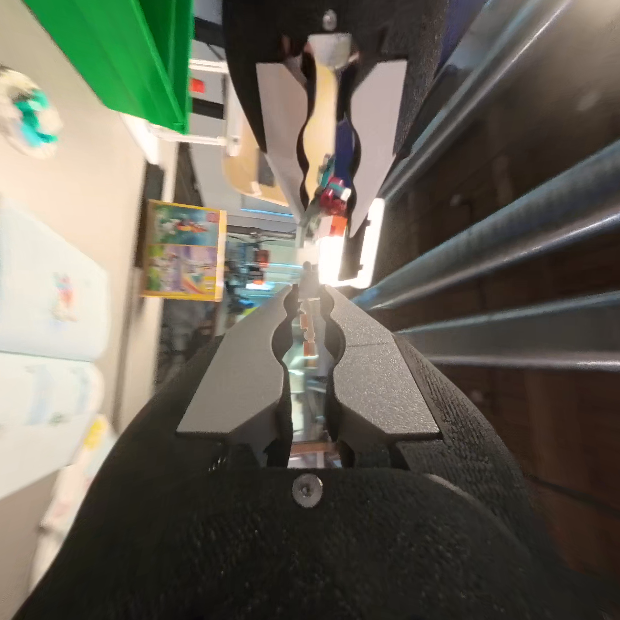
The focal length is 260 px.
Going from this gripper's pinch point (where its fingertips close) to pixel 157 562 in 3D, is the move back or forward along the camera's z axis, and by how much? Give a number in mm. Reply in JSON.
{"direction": "back", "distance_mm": 112}

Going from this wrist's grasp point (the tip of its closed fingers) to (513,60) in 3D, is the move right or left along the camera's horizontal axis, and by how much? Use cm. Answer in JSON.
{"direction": "right", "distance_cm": 150.6}

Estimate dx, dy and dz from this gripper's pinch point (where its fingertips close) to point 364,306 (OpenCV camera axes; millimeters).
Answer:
(871, -46, 4035)

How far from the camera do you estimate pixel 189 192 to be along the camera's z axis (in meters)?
3.997

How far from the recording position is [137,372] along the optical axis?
49.8cm

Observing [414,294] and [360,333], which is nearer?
[360,333]

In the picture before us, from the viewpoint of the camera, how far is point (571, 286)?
6.813ft

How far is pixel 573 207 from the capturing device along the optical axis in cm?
148.2

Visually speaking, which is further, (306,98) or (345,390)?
(306,98)

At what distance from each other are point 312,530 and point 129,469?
0.138 ft

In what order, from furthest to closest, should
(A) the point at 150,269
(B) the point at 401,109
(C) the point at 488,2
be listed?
1. (C) the point at 488,2
2. (A) the point at 150,269
3. (B) the point at 401,109

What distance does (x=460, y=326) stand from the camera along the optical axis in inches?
94.24

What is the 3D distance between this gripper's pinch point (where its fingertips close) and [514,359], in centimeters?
232.6

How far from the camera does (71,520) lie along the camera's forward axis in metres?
0.310

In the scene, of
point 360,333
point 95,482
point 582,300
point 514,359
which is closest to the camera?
point 95,482

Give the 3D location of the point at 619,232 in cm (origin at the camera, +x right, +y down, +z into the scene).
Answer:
(215.2, -54.2, 180.6)

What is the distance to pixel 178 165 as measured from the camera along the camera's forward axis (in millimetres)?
3315

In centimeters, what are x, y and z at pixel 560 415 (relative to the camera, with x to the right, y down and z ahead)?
(190.7, 80.1, 198.1)

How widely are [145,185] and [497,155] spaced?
10.607 ft

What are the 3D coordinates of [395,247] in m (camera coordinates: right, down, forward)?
(1.359, -0.998, 4.155)

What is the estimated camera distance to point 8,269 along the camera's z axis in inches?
8.07

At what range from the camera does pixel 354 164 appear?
153 millimetres

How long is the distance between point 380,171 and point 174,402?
15.7 centimetres

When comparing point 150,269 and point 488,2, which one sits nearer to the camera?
point 150,269

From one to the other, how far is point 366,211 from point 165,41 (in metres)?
0.435

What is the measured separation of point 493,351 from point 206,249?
2.311 m

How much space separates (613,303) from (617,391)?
0.819 metres
